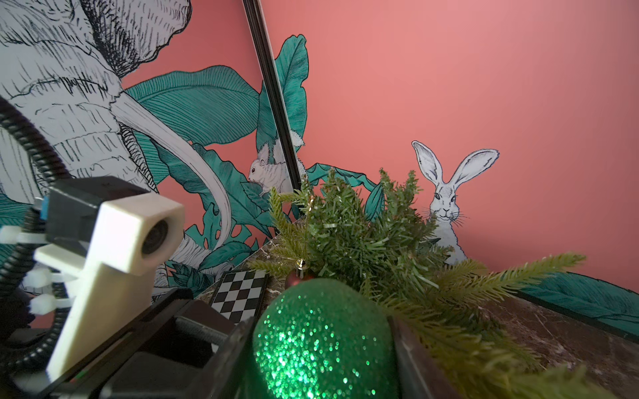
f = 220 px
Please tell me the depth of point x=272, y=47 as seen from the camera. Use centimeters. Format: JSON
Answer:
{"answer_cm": 67.7}
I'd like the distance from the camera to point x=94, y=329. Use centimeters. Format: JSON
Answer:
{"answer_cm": 9.7}
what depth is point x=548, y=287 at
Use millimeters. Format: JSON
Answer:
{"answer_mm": 459}
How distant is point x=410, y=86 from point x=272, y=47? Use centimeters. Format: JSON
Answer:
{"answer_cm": 44.3}
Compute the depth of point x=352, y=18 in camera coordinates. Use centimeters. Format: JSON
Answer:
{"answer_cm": 49.3}
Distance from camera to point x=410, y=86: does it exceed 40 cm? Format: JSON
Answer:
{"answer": true}
